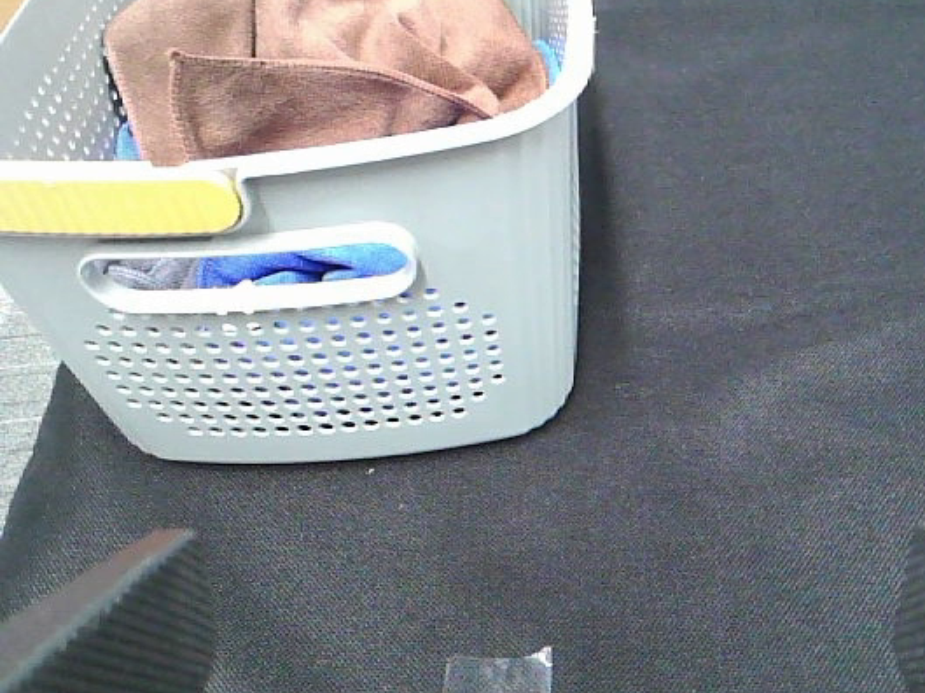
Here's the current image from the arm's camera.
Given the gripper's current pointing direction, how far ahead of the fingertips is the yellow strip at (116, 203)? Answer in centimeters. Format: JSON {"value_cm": 18.3}
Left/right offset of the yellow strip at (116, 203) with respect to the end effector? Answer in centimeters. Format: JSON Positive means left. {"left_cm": 14.0}
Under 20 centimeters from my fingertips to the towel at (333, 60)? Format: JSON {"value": false}
